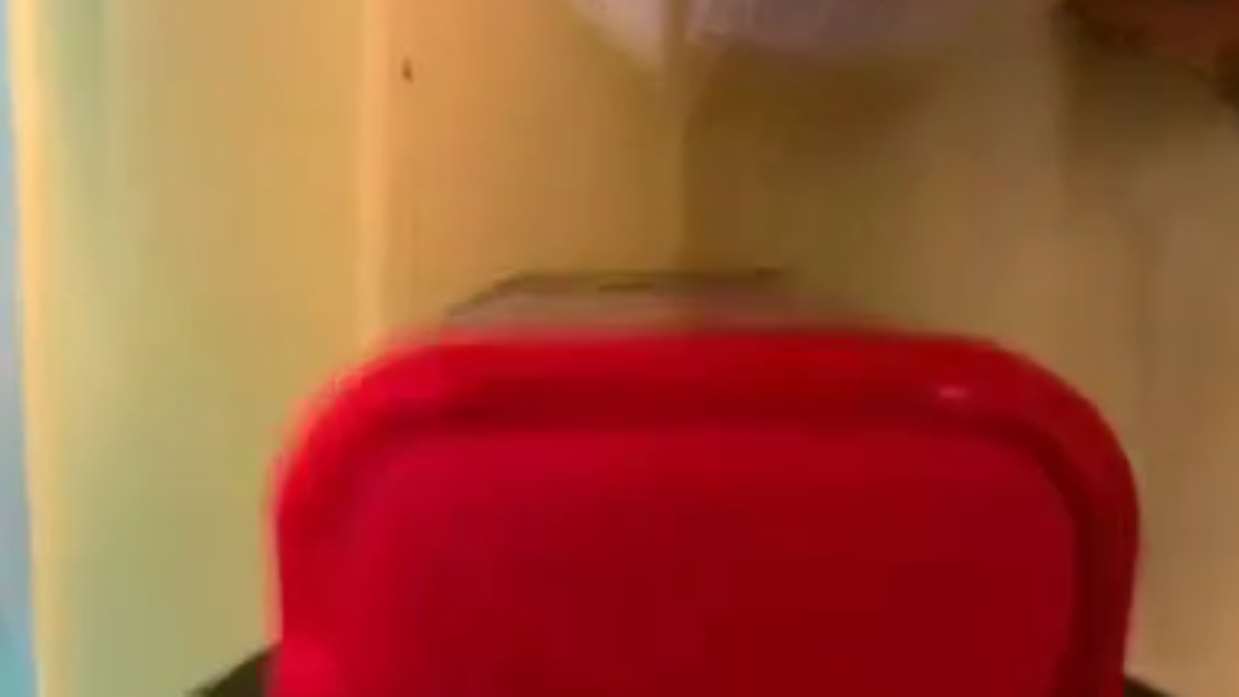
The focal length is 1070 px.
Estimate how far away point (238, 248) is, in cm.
13.7
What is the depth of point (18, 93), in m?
0.134
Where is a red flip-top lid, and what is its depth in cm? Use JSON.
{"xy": [695, 695], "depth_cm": 6.0}
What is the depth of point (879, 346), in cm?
6.0
